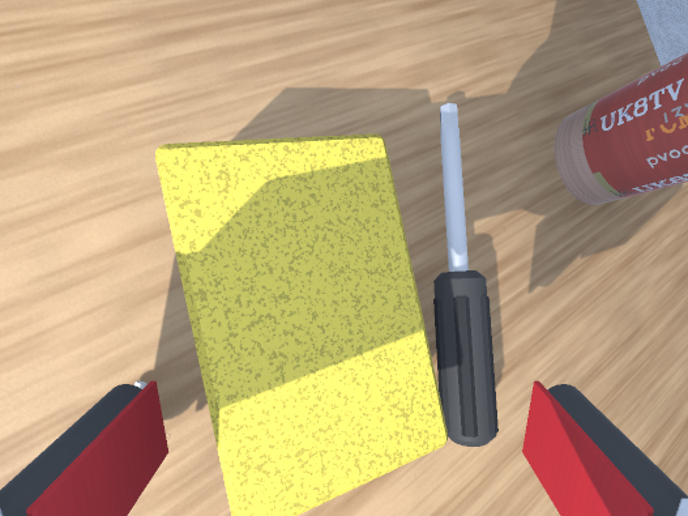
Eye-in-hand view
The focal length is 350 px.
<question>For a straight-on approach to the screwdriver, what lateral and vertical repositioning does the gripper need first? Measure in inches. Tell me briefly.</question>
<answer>Approximately 1.7 inches right and 0.6 inches up.</answer>
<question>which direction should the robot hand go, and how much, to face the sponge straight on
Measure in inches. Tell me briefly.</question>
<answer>Approximately 0.4 inches left and 1.2 inches up.</answer>
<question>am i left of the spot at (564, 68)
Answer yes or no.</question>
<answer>yes</answer>
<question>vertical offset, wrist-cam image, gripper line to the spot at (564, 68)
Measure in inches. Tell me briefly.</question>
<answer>Move 4.7 inches up.</answer>
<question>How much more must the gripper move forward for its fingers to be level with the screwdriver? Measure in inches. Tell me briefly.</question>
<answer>1.5 inches in the pointing direction.</answer>
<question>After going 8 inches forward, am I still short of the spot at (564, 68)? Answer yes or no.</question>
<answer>no</answer>
